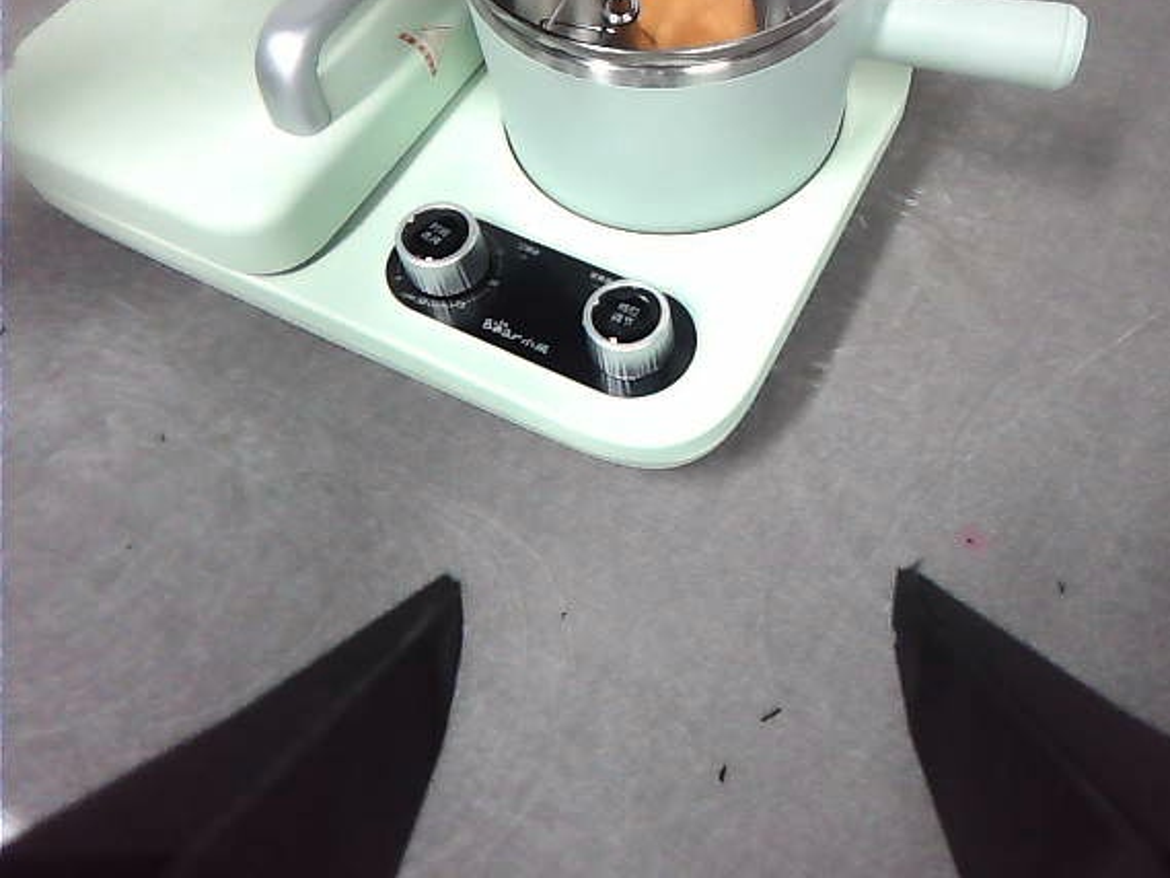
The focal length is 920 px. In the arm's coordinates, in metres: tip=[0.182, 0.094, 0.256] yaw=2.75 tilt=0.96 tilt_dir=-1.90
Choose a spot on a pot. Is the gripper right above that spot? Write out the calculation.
Pot: at (669, 138)
Where the gripper would land: (735, 851)
Offset right in the image ~ -0.013 m
Offset up in the image ~ 0.218 m
Image right, in the arm's axes = (cos(yaw), sin(yaw)) = (cos(2.75), sin(2.75)) = (-0.924, 0.382)
Image up, in the arm's axes = (-sin(yaw), cos(yaw)) = (-0.382, -0.924)
Move = offset right * image right + offset up * image up = -0.013 * (-0.924, 0.382) + 0.218 * (-0.382, -0.924) = (-0.071, -0.206) m
Goal = tip + move = (0.182, 0.094) + (-0.071, -0.206) = (0.111, -0.112) m
Distance to move = sqrt((-0.071)**2 + (-0.206)**2) = 0.218 m
Lined up (within 0.02 m)? 0.218 >= 0.02, so no
